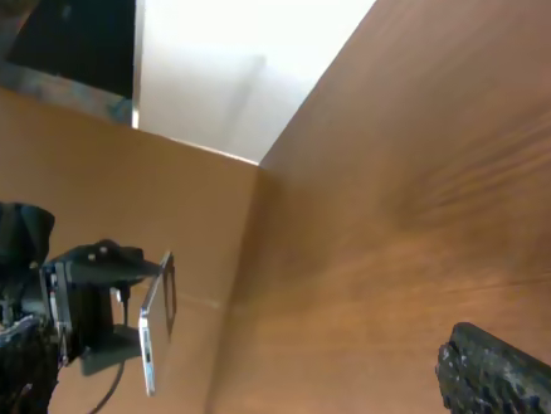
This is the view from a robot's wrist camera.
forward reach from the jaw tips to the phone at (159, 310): 8.1 inches
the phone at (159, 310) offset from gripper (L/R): 3.3 inches left
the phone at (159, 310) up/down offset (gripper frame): 6.7 inches down
